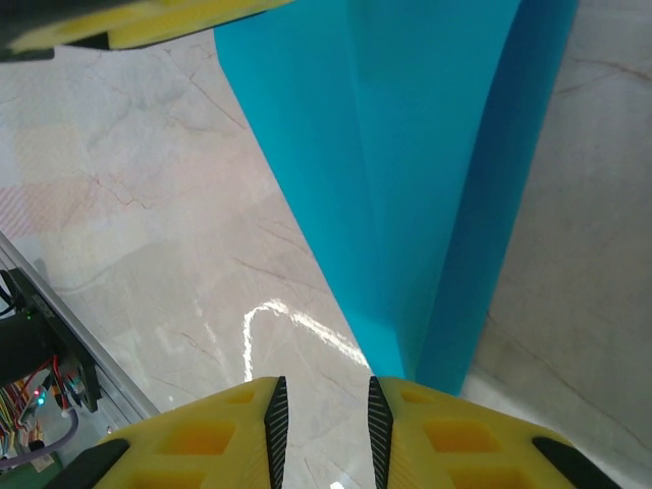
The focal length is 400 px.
In this picture, how far from the camera is point <308, 452> (cm)? Digits only. -> 16.0
how far behind point <358, 331>, depth-wise, is point <131, 377> (cm)? Digits only. -> 17.0
What's the depth to point <305, 231> (cm)? Digits only. -> 12.2
Does point <85, 314> sit beyond the 20cm mark from the camera? (yes/no) -> Yes
Depth comparison between point <329, 388> and point <551, 455>: which is farther? -> point <329, 388>
For the log: distance between point <131, 377> and point <329, 388> (cm)? Digits only. -> 21.2
For the log: distance between point <85, 314> and point <305, 231> (cm)? Digits only. -> 27.8
